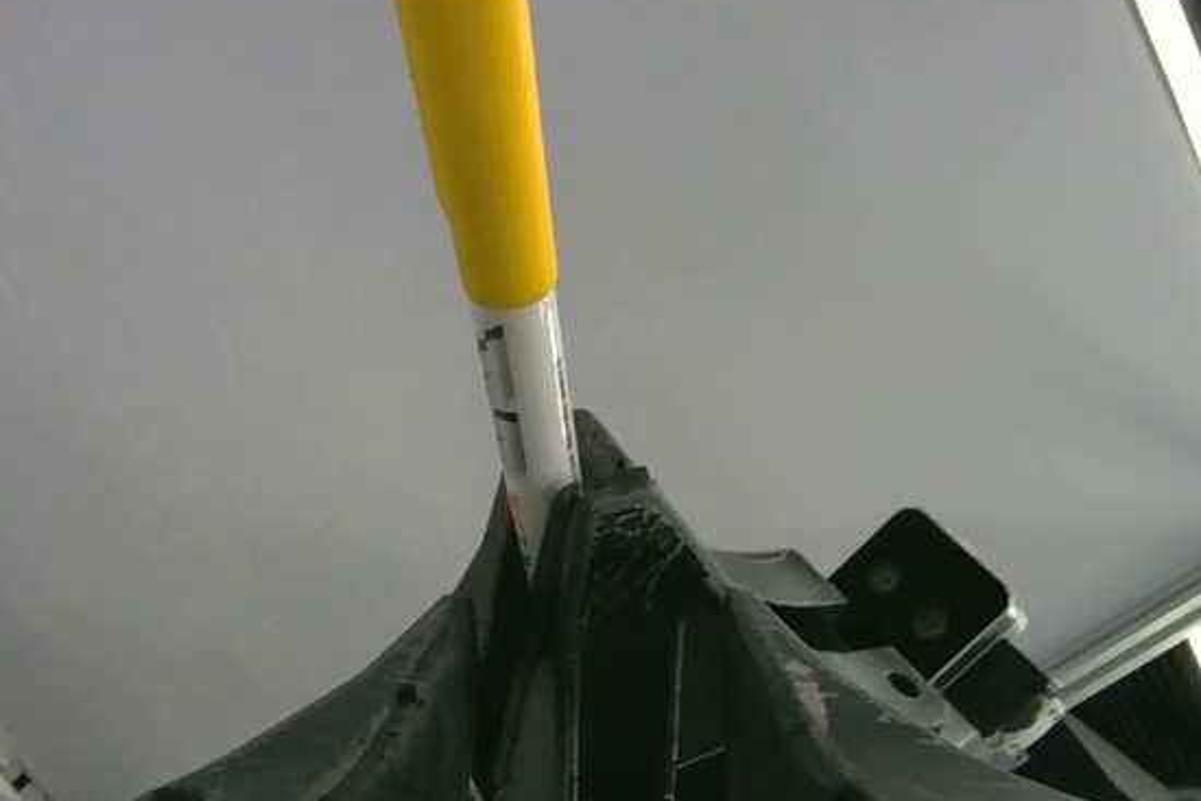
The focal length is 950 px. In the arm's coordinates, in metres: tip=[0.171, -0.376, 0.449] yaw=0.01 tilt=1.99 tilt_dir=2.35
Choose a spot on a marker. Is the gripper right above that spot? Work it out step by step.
Marker: at (461, 94)
Where the gripper would land: (536, 653)
Error right in the image ~ -0.055 m
Error up in the image ~ -0.061 m (measured parallel to the ground, though from here the point appears above the landing spot)
Image right, in the arm's axes = (cos(yaw), sin(yaw)) = (cos(0.01), sin(0.01)) = (1.000, 0.010)
Image up, in the arm's axes = (-sin(yaw), cos(yaw)) = (-0.010, 1.000)
Move = error right * image right + error up * image up = -0.055 * (1.000, 0.010) + (-0.061) * (-0.010, 1.000) = (-0.054, -0.062) m
Target = tip + move = (0.171, -0.376) + (-0.054, -0.062) = (0.117, -0.438) m
Length of the move = sqrt((-0.054)**2 + (-0.062)**2) = 0.082 m
Lined up (within 0.02 m)? 0.082 >= 0.02, so no
